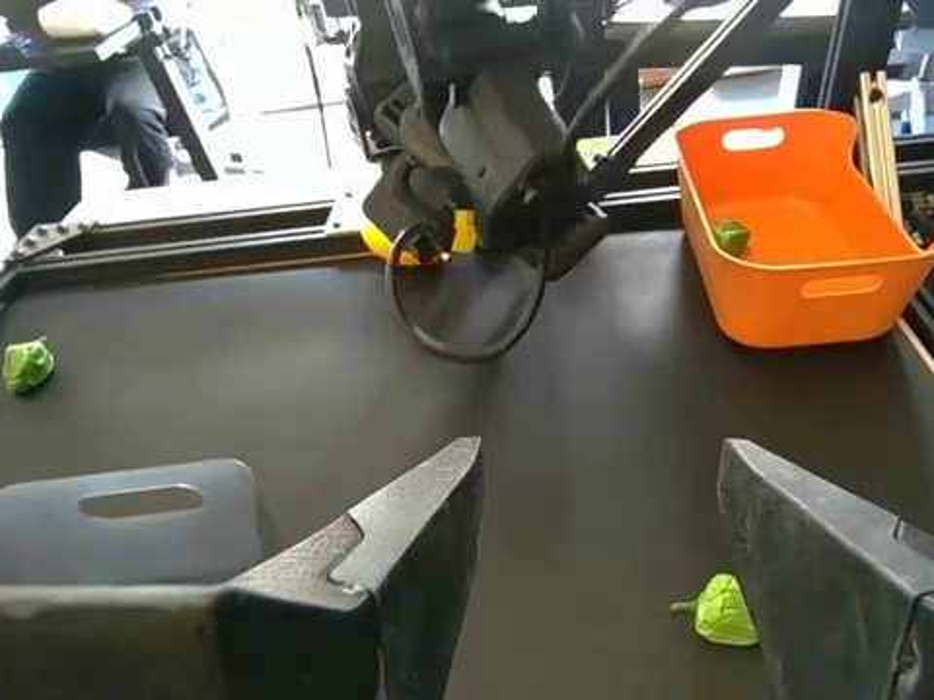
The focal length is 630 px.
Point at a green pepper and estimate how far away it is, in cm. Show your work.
Pixel: (28, 356)
Edge pixels: (23, 342), (33, 390)
Span in the image = sqrt((33 - 23)^2 + (390 - 342)^2) = 49 px
Physical span ≈ 3.6 cm
Depth = focal length * physical span / span in the image = 630 * 3.6 / 49 = 46.3 cm
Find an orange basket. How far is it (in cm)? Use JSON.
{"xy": [827, 273], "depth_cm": 36.4}
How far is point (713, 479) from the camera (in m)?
0.354
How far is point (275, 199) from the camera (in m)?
0.613
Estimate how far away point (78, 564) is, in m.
0.310
